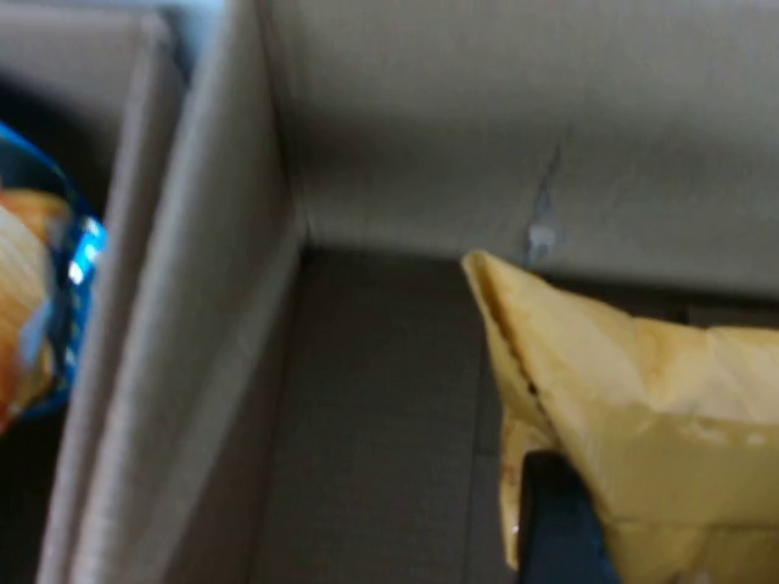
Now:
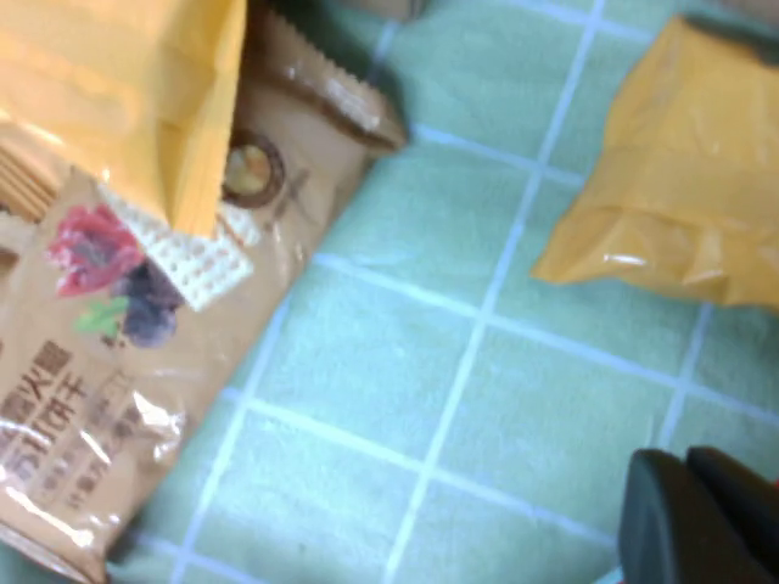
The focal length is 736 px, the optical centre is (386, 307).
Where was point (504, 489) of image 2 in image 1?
out of view
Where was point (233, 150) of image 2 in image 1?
out of view
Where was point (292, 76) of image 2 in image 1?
out of view
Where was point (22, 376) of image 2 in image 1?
out of view
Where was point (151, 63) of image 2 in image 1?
out of view
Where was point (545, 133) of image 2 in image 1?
out of view
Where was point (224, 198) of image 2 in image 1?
out of view
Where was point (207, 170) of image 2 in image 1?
out of view
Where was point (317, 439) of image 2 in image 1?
out of view
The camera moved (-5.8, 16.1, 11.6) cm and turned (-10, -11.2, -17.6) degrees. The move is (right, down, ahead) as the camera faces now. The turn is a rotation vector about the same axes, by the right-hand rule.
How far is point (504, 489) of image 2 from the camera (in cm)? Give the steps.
In image 1: out of view, so can't triangulate
Estimated depth ≈ 17.8 cm
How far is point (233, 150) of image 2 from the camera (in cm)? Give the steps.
In image 1: out of view, so can't triangulate
Estimated depth ≈ 17.3 cm
